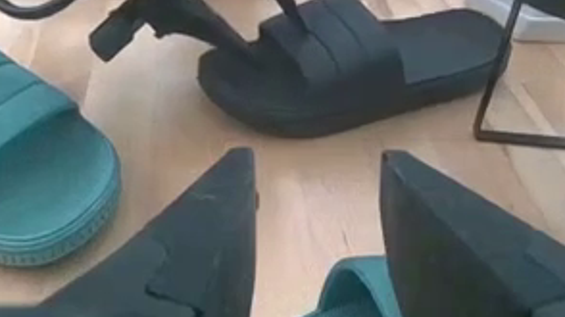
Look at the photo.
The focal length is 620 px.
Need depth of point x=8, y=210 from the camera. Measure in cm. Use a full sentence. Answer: The estimated depth of point x=8, y=210 from the camera is 32.5 centimetres.
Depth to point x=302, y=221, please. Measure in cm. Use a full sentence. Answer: Measured from the camera, point x=302, y=221 is 37.1 centimetres away.
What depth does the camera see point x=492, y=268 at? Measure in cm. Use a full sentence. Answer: Along the camera's viewing axis, point x=492, y=268 is 7.0 centimetres out.
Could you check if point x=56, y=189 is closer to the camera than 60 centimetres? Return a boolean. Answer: true
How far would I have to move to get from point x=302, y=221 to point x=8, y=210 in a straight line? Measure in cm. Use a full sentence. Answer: Point x=8, y=210 lies at a distance from point x=302, y=221 of about 16.0 centimetres.
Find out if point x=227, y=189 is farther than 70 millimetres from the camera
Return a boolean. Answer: true
